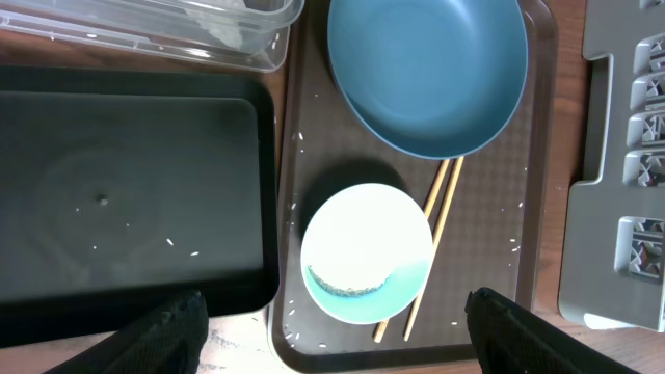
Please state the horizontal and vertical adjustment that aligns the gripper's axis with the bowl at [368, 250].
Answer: Right 0.032 metres, down 0.123 metres.
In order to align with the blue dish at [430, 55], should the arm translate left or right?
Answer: Right.
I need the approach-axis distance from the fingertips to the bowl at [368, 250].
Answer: 0.192 metres.
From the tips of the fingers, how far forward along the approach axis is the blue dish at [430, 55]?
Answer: 0.298 metres.
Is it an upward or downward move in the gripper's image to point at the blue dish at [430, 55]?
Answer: Up.
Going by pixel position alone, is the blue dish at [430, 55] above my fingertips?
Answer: Yes.
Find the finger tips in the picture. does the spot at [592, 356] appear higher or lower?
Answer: Lower.
